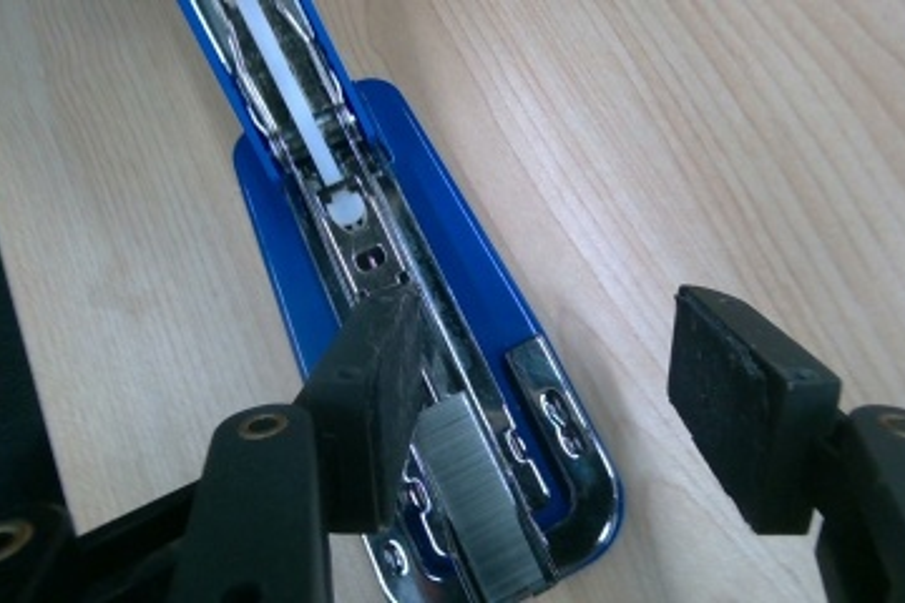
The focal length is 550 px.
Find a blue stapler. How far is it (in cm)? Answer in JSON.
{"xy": [511, 501], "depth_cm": 10.8}
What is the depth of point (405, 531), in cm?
11.2
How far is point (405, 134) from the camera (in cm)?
14.3
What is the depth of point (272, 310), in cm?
14.1
